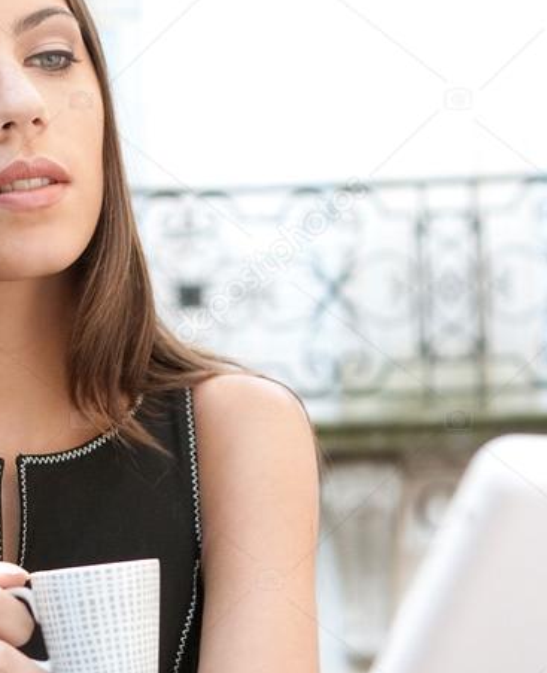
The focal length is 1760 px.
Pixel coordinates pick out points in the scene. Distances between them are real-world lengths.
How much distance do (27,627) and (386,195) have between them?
21.5 feet

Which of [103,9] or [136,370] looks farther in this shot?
[103,9]

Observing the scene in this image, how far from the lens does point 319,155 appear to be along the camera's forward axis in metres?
7.54

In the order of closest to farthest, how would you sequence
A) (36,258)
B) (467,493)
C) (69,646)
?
1. (467,493)
2. (69,646)
3. (36,258)

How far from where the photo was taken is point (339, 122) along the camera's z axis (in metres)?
7.53

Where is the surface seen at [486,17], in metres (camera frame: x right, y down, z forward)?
(0.90, -1.35, 7.50)

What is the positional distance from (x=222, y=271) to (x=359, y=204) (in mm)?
653

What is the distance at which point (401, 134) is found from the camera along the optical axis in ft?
24.6

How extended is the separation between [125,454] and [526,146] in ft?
19.8

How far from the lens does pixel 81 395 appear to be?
168 centimetres

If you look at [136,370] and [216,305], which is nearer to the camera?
[136,370]

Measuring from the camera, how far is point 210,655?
4.98 ft

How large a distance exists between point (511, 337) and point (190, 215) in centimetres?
144

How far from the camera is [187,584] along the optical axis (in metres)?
1.64

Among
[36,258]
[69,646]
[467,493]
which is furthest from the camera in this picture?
[36,258]

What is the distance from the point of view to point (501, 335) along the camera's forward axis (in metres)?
7.41

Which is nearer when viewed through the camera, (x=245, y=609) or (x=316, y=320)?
(x=245, y=609)

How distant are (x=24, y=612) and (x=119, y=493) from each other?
25.5 inches

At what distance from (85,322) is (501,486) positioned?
1.13 meters

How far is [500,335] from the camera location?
7.41 m

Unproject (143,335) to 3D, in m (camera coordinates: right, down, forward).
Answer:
(-0.13, 0.00, 1.73)

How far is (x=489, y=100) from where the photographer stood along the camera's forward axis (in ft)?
24.6

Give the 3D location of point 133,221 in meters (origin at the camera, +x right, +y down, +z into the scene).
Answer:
(-0.14, -0.12, 1.80)
